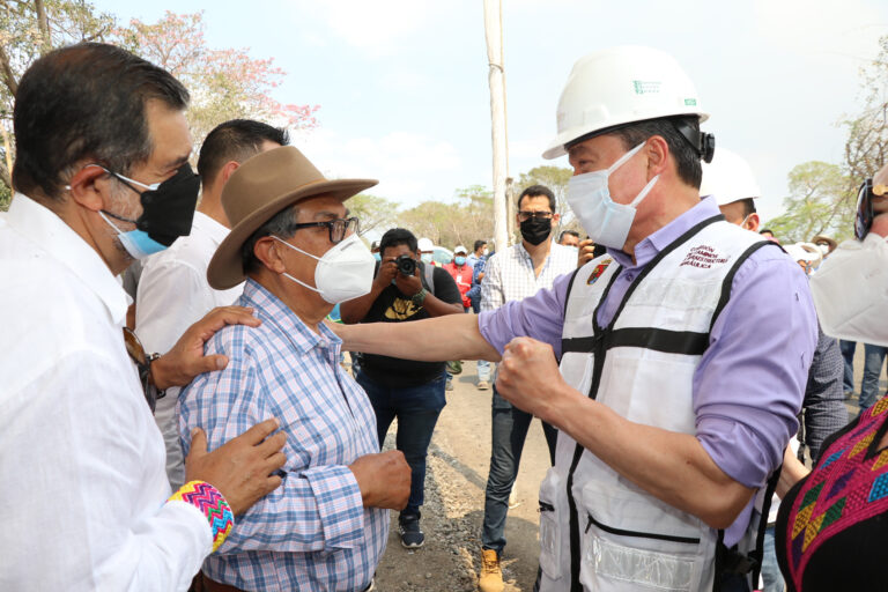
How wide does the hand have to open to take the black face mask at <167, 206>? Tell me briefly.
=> Around 0.12 m across.
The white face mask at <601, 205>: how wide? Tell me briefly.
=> Maybe 0.14 m.
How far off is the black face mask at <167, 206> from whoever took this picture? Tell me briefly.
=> 1.02 m.
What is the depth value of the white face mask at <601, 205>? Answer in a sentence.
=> I'd estimate 1.22 m.
